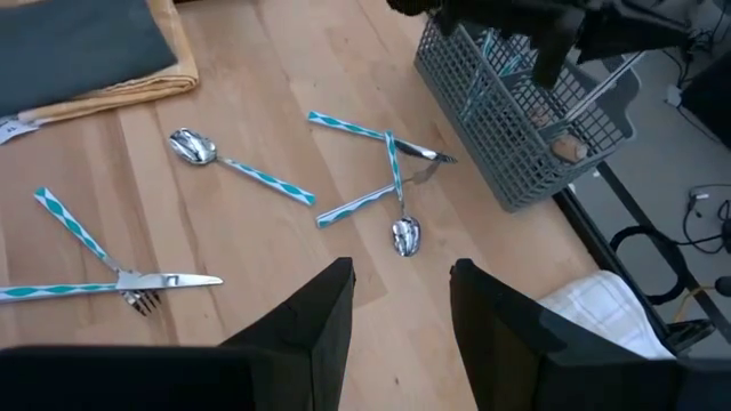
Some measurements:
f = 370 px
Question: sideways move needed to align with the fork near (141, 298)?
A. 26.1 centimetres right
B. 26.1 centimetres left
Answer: B

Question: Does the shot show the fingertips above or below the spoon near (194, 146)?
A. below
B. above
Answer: A

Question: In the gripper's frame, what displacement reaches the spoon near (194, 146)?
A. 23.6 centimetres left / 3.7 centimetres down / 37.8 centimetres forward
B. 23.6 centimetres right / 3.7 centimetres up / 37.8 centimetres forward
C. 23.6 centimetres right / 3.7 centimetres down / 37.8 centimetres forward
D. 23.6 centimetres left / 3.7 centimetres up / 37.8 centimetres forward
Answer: A

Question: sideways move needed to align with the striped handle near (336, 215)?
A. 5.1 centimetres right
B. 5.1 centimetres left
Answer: B

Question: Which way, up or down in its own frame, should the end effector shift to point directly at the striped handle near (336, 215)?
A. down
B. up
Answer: A

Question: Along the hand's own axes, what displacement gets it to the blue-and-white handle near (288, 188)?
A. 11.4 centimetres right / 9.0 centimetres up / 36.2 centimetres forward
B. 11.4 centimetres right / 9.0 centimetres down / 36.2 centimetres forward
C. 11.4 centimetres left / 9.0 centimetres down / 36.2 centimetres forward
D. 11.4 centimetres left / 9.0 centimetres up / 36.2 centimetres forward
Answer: C

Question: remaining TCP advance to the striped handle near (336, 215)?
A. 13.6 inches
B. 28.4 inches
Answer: A

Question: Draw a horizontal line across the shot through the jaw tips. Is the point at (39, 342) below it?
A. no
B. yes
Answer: B

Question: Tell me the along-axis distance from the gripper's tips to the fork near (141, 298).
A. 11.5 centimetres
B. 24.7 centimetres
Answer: B

